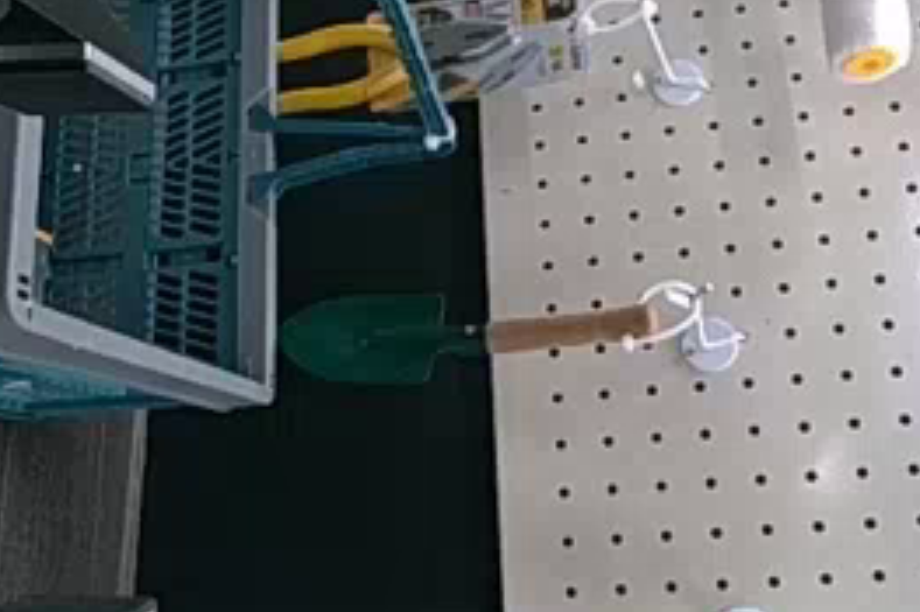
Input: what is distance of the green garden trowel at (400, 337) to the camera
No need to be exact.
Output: I'd estimate 0.42 meters.
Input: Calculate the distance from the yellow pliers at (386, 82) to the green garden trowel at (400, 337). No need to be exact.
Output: About 0.16 meters.
